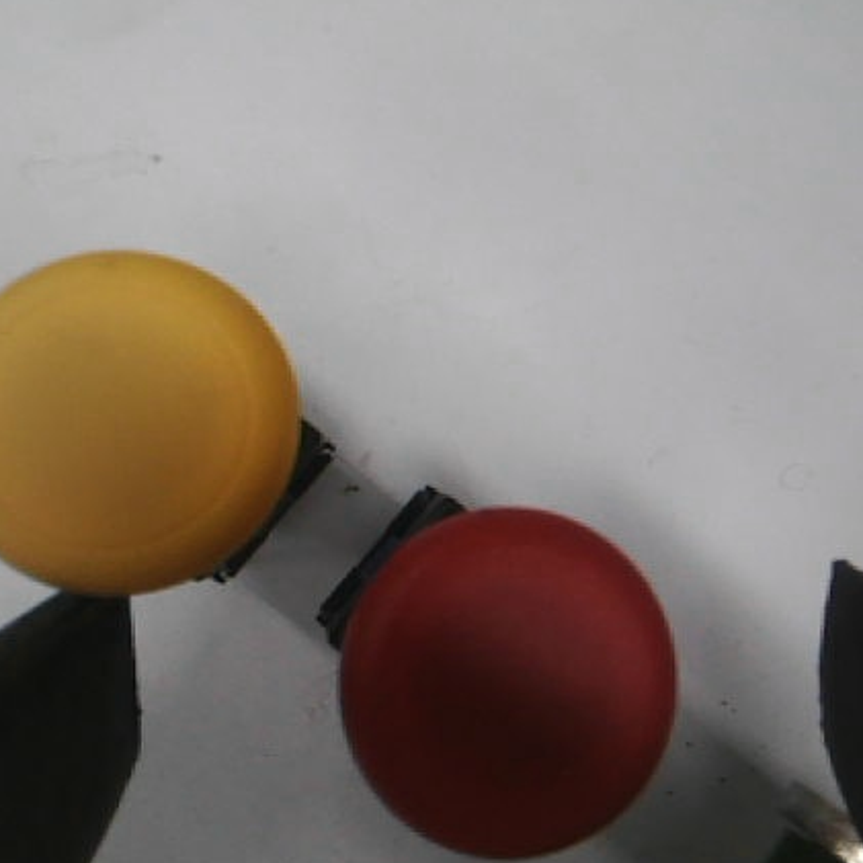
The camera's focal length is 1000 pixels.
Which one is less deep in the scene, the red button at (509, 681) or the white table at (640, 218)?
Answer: The red button.
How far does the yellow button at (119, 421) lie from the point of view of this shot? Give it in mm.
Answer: 109 millimetres.
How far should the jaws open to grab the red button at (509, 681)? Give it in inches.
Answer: 1.5 inches.
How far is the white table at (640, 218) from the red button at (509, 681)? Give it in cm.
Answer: 11.5 centimetres.
